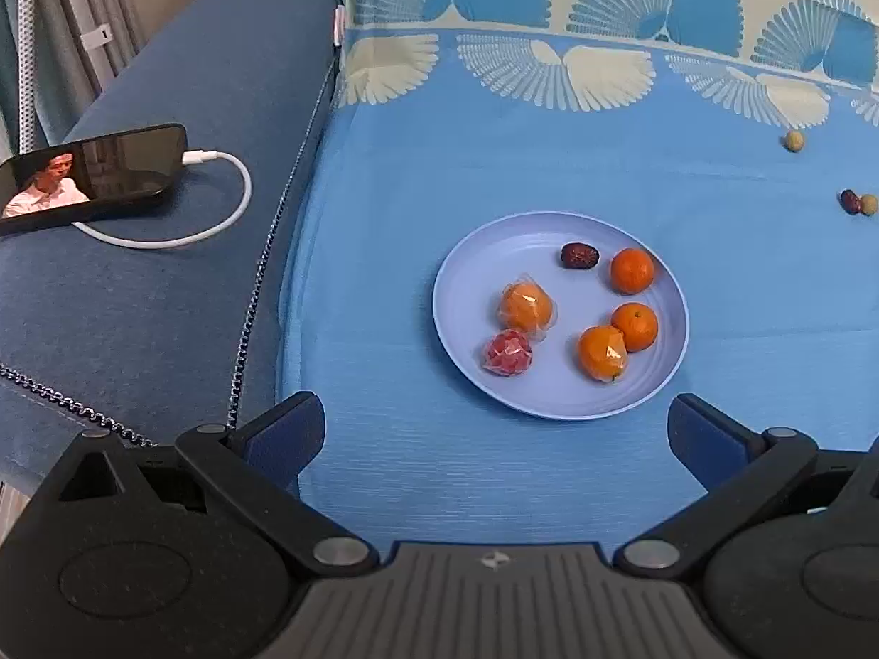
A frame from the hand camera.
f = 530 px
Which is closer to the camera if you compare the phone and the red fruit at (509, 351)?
The phone, I think.
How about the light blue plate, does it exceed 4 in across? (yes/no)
yes
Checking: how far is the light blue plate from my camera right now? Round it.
It's roughly 18 in from the lens.
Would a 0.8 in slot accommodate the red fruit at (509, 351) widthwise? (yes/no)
no
